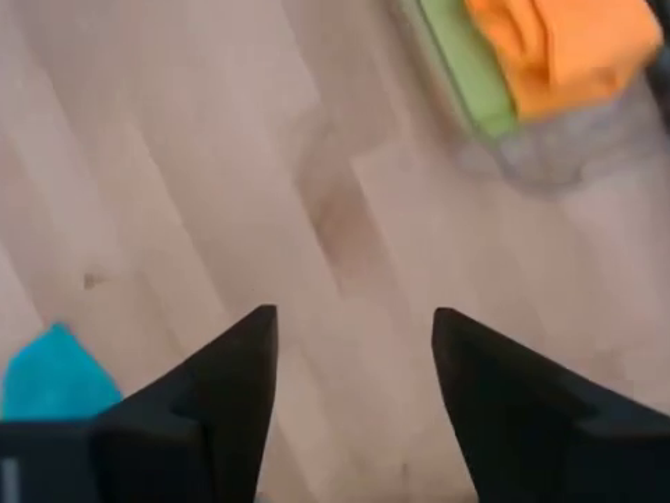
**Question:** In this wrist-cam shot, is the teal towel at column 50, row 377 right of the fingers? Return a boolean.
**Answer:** false

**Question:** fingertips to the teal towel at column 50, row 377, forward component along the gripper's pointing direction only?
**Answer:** Still 0.207 meters.

